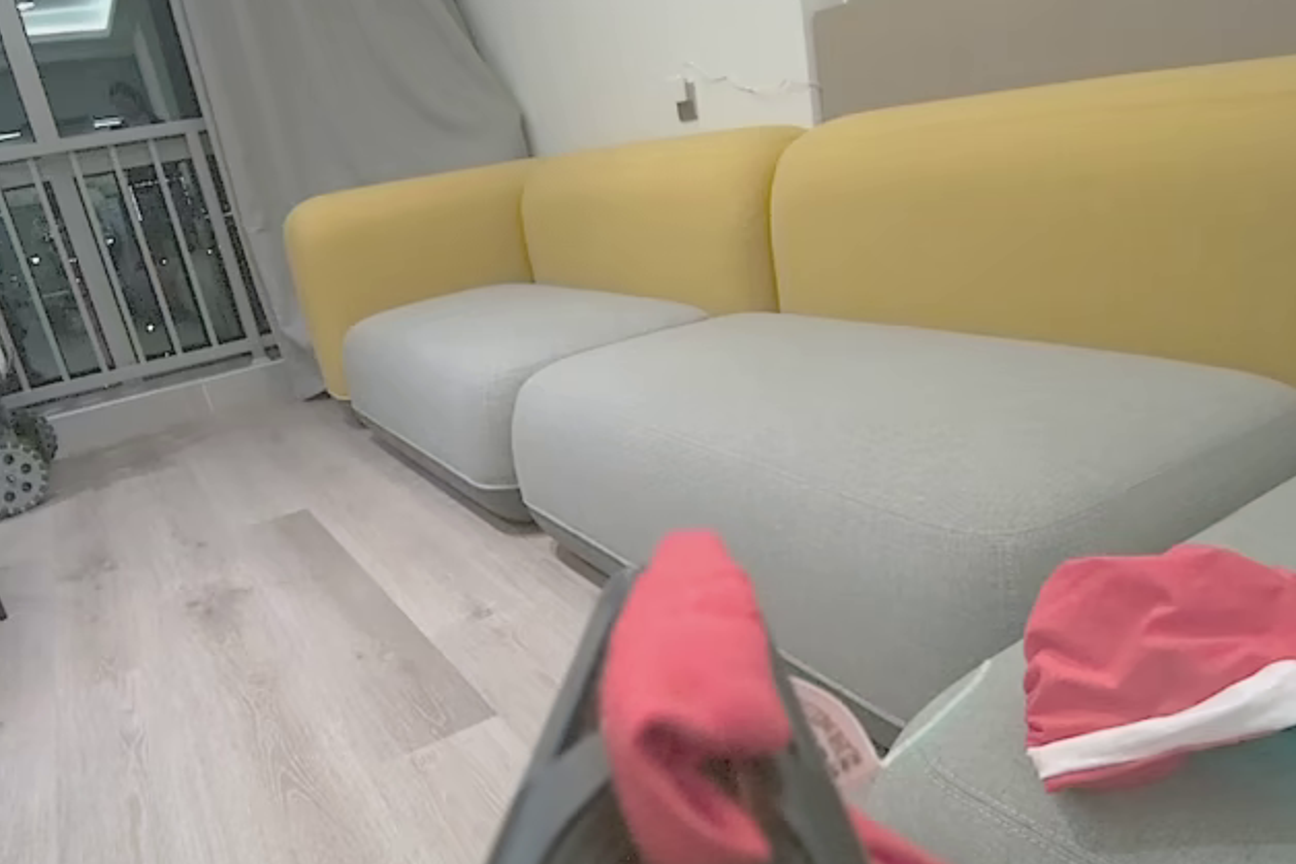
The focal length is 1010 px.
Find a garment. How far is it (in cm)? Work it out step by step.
Location: (1191, 654)
Edges: (1207, 548), (1218, 745)
Apparent span = sqrt((1218 - 1207)^2 + (745 - 548)^2) = 197 px
True span ≈ 9.7 cm
Distance = focal length * true span / apparent span = 1010 * 9.7 / 197 = 49.7 cm
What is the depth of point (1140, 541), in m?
0.952
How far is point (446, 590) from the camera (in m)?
1.861
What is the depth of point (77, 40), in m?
3.515
